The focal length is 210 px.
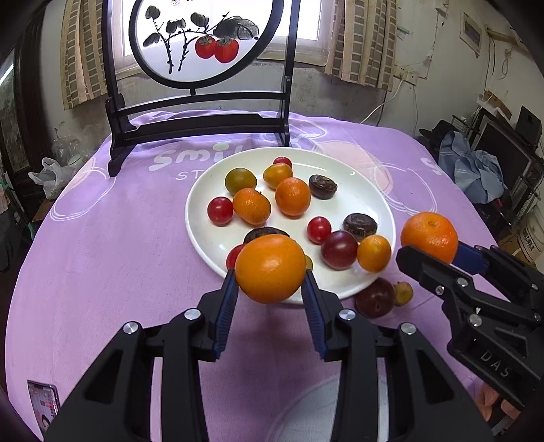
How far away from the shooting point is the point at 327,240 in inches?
7.91

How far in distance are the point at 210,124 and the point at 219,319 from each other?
1.246 feet

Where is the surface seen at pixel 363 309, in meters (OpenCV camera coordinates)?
(0.090, 0.081, 0.172)

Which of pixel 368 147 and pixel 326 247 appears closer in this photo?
pixel 326 247

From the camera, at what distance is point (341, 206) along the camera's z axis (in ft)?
0.926

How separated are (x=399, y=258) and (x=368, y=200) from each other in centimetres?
18.7

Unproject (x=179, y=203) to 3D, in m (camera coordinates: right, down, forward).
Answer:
(-0.123, -0.028, 0.268)

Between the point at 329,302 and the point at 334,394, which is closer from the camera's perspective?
the point at 329,302

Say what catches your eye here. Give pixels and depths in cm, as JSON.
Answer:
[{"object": "smooth orange", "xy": [270, 269], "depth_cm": 9.9}, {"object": "purple-clothed worktop", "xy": [102, 245], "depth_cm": 20.9}]

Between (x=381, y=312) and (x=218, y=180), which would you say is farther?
(x=218, y=180)

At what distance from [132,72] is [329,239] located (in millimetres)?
1124

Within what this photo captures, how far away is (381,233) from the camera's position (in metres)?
0.234

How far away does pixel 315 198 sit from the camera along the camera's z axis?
29.0cm

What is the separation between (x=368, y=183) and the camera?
28.3 centimetres

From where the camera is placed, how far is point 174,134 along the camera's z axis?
0.361 meters

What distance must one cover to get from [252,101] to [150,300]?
3.215 feet

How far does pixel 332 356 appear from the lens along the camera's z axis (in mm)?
65

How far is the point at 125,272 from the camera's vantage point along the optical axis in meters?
0.194
